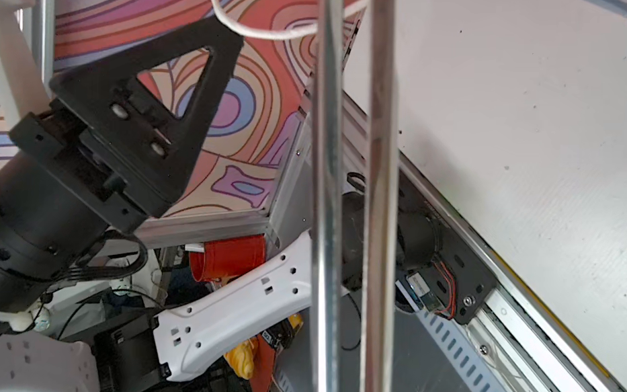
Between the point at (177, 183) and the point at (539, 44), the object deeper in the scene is the point at (539, 44).
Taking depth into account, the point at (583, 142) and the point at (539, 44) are 10cm apart.
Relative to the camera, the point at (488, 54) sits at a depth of 45cm.
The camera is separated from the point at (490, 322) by 47cm.
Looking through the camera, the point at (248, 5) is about 59cm away.
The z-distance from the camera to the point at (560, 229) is 40cm.
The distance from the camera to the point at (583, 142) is 38cm.
